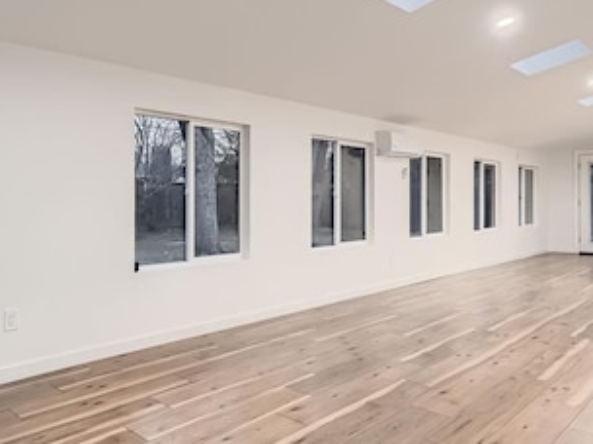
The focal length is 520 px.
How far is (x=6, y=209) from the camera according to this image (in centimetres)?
302

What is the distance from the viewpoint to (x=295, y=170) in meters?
5.15

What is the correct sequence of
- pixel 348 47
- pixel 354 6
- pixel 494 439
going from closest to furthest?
pixel 494 439
pixel 354 6
pixel 348 47

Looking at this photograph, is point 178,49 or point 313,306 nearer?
point 178,49

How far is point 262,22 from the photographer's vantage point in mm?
3426

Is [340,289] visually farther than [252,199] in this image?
Yes

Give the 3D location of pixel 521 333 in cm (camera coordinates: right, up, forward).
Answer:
(183, -92, 462)

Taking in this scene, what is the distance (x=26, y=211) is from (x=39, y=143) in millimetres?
451

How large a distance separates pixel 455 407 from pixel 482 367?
2.67 ft

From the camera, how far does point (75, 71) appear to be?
3341 mm

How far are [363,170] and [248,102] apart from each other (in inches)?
82.8

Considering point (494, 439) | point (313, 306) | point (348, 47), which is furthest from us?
point (313, 306)

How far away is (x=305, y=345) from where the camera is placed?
407cm

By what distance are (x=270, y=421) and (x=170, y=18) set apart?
241 centimetres

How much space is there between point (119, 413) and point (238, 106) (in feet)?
9.03

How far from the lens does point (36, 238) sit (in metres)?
3.17

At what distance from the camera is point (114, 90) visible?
11.7 feet

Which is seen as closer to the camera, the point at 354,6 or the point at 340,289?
the point at 354,6

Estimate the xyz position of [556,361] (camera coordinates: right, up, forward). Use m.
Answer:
(1.76, -0.95, 3.87)

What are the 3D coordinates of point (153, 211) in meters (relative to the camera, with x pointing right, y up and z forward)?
(-1.15, 0.09, 3.97)

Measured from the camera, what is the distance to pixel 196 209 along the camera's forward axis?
4.32 meters

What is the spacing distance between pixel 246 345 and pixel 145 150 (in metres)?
1.70

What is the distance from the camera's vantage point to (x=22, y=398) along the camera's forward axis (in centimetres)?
284
